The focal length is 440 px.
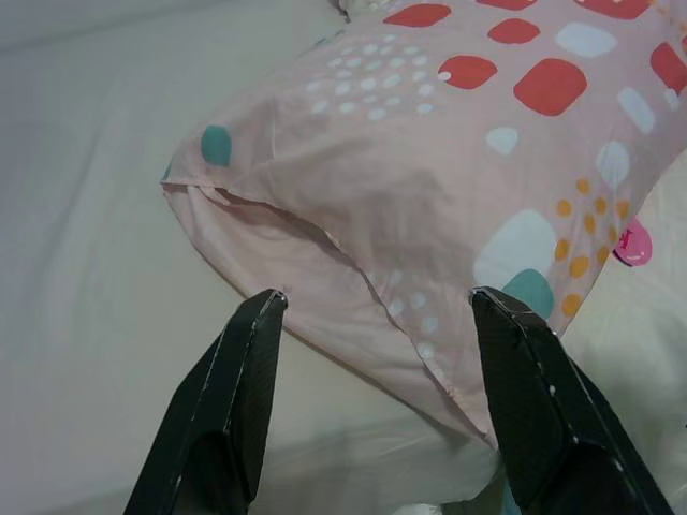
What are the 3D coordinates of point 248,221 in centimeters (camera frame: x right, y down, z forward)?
(-10.3, -3.7, 44.8)

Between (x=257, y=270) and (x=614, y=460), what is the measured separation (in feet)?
1.25

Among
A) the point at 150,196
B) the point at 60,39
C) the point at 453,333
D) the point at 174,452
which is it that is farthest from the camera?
the point at 60,39

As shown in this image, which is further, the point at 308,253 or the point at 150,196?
the point at 150,196

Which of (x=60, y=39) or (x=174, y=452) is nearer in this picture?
(x=174, y=452)

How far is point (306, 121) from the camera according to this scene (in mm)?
386

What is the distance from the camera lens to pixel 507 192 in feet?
1.04

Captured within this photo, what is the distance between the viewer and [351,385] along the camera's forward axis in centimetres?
37.1

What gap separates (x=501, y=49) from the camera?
0.39 meters

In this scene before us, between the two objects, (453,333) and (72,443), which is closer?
(453,333)

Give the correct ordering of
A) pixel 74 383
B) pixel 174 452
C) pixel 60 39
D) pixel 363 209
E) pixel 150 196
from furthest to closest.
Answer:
pixel 60 39 > pixel 150 196 > pixel 74 383 > pixel 363 209 > pixel 174 452

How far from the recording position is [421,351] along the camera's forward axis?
327 mm

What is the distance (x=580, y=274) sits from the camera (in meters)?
0.32

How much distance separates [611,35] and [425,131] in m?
0.23

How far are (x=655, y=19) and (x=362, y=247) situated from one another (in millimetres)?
383

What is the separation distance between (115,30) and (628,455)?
3.395 feet

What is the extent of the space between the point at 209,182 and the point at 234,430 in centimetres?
42.0

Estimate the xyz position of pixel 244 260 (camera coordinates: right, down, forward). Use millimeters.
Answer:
(-102, 3, 427)

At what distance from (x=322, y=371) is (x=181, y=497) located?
32.6cm

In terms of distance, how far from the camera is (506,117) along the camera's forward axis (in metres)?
0.34

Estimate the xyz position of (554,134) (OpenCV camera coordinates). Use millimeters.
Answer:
(160, -96, 338)

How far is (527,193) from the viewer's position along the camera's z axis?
31.6 cm

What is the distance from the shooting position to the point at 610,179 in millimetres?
340
